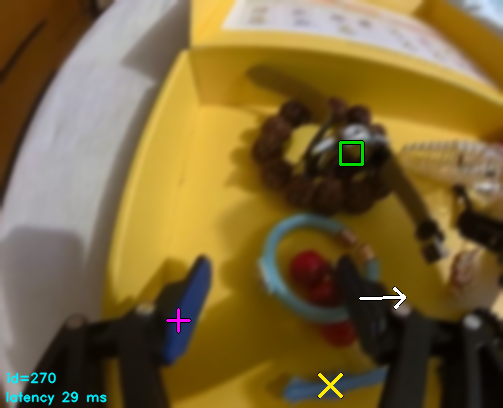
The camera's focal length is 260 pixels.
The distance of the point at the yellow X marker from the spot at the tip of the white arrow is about 3 inches.
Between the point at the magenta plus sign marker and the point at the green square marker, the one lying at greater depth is the point at the green square marker.
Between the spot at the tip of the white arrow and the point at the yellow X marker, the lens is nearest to the point at the yellow X marker.
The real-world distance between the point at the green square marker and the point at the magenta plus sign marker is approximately 5 inches.
